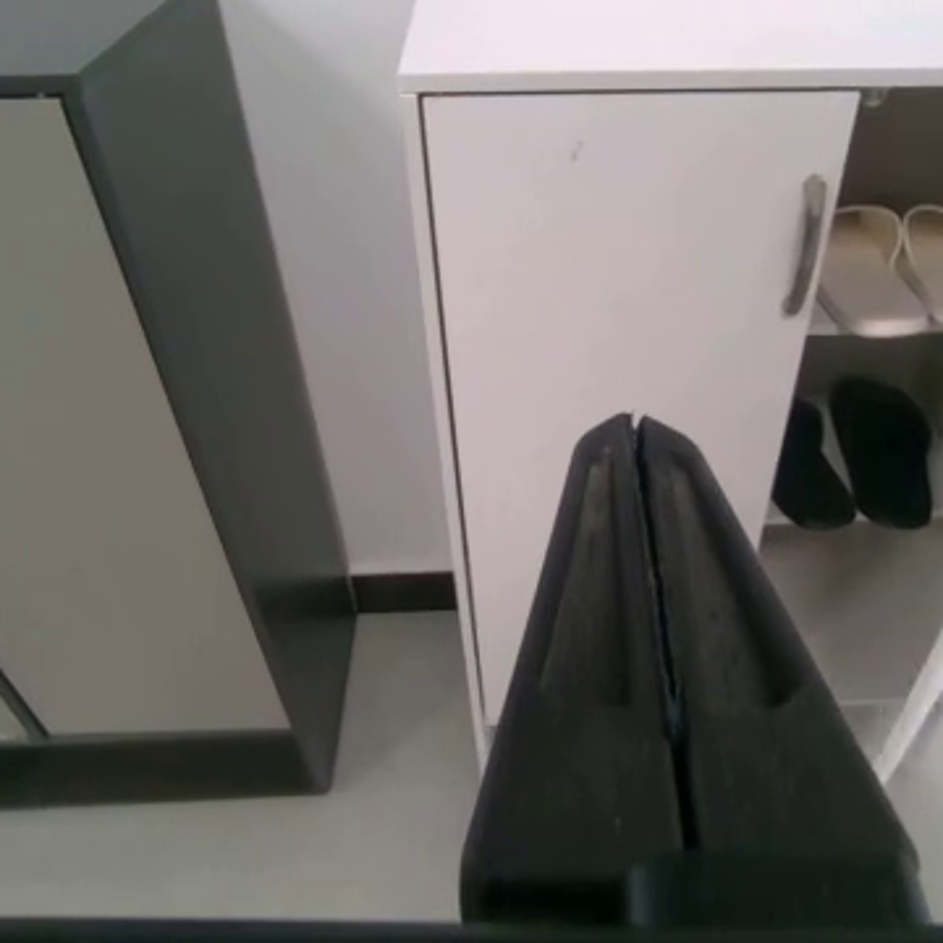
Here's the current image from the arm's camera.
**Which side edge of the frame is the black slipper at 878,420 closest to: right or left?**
Right.

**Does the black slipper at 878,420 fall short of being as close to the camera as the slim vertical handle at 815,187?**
Yes.

